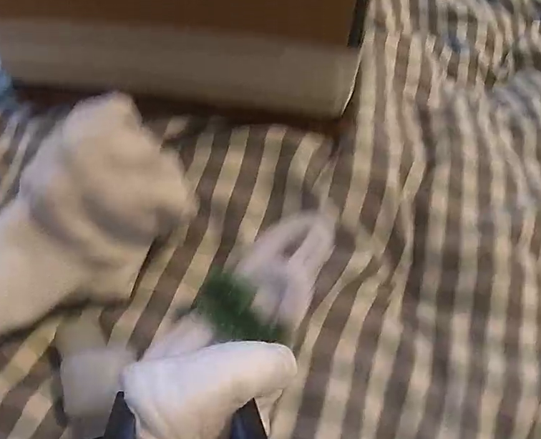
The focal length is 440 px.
Q1. Camera distance of point (x=354, y=16), in inches? A rough figure will do.
A1. 7

Q2. the depth at point (x=245, y=298), in inches? A rough figure will do.
A2. 6

Q3. Nearer to camera: point (x=523, y=84), or point (x=88, y=375)?
A3. point (x=88, y=375)

Q4. How much is the distance from point (x=354, y=16) to point (x=94, y=413), in inches? A rough figure will do.
A4. 8

Q5. Please report the distance between the lens and point (x=94, y=413). Report lengths in inches. A rough figure will do.
A5. 5

Q6. Estimate how far point (x=71, y=327) lies from point (x=245, y=298) in the physical scene. Report lengths in inches. A rough figure will do.
A6. 3

Q7. Quick one: depth of point (x=420, y=84), in inches? A rough figure will do.
A7. 11

Q8. How far into the scene is point (x=71, y=327), counting from the camera, in inches? A rough figure will do.
A8. 7

